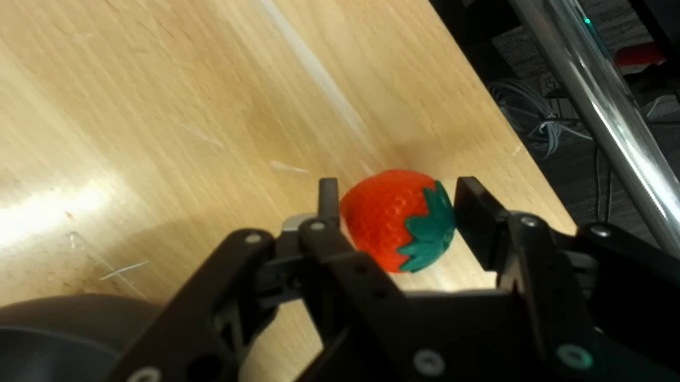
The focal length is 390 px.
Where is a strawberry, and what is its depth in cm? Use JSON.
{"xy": [382, 215], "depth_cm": 14.6}
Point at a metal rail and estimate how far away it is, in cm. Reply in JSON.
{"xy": [600, 106], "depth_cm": 22.7}
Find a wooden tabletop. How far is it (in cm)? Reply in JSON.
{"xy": [160, 133], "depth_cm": 18.4}
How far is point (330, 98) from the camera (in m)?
0.182
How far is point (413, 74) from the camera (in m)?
0.179
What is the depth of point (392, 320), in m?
0.075
